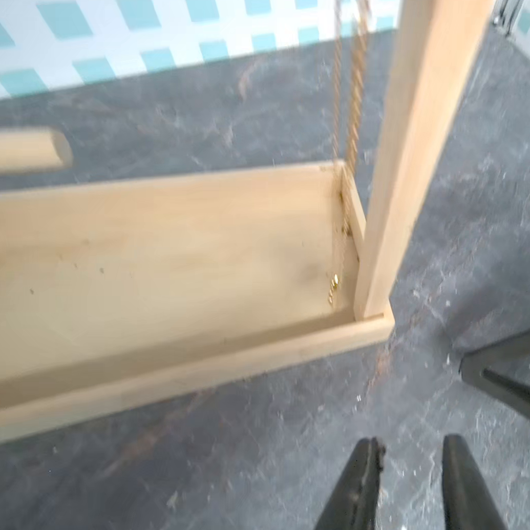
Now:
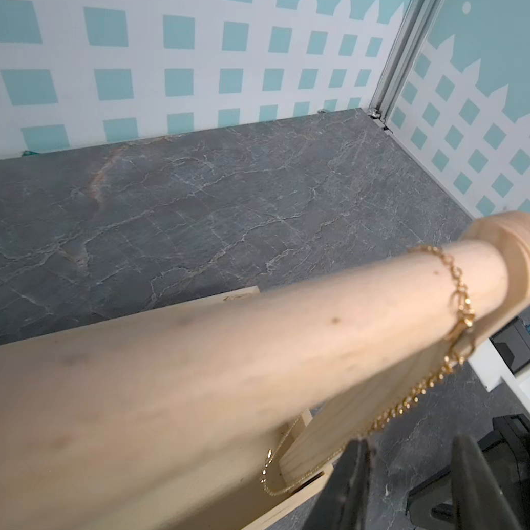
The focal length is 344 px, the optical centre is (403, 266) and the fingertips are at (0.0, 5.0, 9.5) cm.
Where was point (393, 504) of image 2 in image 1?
[451, 370]
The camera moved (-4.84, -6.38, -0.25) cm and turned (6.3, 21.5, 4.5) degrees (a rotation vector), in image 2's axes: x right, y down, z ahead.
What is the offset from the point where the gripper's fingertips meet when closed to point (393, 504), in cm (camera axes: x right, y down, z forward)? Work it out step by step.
Match in image 1: (451, 370)
Lens distortion: small, but non-square pixels can throw off triangulation
Depth by eye ~ 26.9 cm
Right of the camera ~ -0.8 cm
Down from the camera ~ 17.5 cm
From the fingertips = (right, down, depth) - fingertips = (-0.8, 17.5, 26.9) - (0.0, 5.0, 9.5) = (-0.8, 12.5, 17.4) cm
Between the fingers? no
